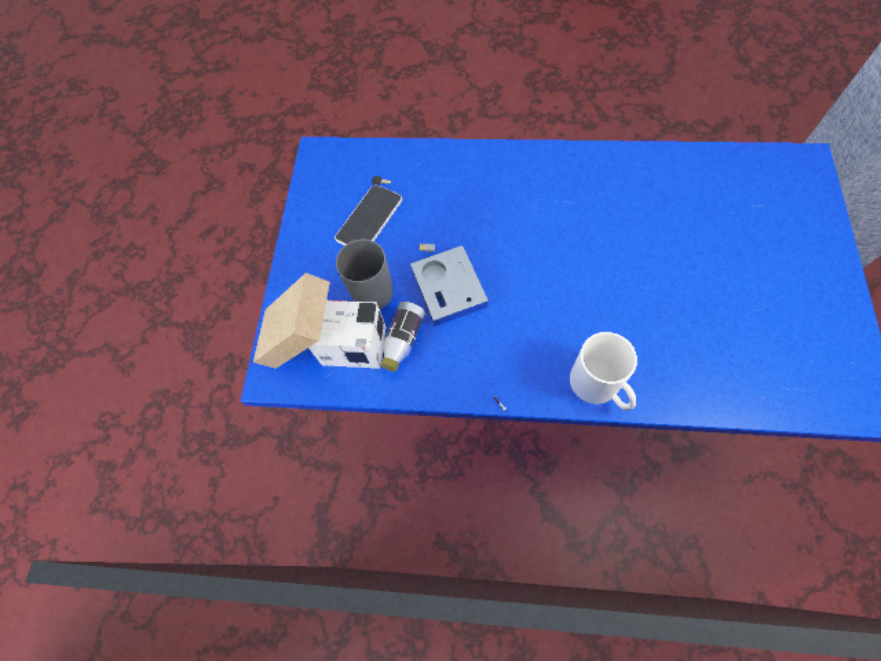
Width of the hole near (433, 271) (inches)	2 inches
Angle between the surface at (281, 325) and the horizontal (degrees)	50°
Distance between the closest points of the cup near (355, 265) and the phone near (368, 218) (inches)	2 inches
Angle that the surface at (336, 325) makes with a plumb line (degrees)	90°
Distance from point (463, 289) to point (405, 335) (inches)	6 inches
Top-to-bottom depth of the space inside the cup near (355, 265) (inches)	5 inches
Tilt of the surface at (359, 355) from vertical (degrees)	0°
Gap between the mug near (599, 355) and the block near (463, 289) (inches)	7 inches
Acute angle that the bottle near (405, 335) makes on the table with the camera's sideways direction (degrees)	71°
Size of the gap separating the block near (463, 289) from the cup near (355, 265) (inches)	2 inches
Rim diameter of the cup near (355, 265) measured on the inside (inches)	3 inches
